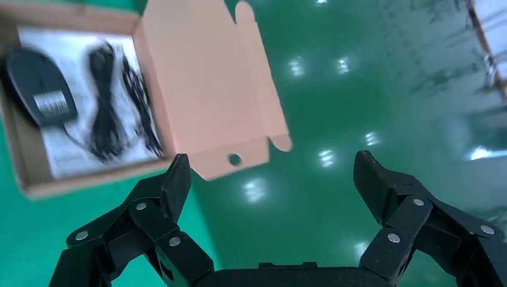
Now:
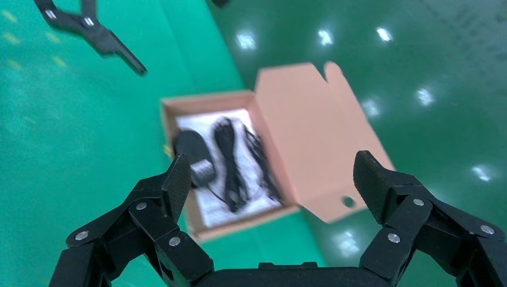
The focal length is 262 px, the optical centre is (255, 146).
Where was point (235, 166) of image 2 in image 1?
[110, 106]
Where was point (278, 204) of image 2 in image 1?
[155, 156]
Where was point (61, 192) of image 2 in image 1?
out of view
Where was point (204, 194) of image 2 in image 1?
[55, 137]
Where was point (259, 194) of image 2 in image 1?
[134, 142]
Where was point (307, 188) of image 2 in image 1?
[190, 142]
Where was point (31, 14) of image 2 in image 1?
out of view
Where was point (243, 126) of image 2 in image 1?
[124, 57]
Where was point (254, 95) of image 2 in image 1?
[142, 19]
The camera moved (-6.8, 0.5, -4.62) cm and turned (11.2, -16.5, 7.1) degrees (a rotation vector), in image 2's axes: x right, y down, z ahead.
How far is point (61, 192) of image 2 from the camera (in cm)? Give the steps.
Same point in image 1: out of view, so can't triangulate
Estimated depth ≈ 38.4 cm
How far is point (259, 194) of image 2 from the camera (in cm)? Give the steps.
Same point in image 1: (134, 142)
Lens distortion: small
With the camera's turn undone = (134, 142) rotated by (-11.2, 16.5, -7.1) degrees = (219, 202)
Parallax in x = 219 - 259 = -40 px
Pixels from centre = 219 - 255 = -36 px
Depth = (focal length × move right - pixels from centre × move ahead) / parallax = (262 × (-6.8) - (-36) × (-4.62)) / (-40) = (-1781.6 - 166.32) / (-40) = -1947.92 / (-40) = 48.7 cm
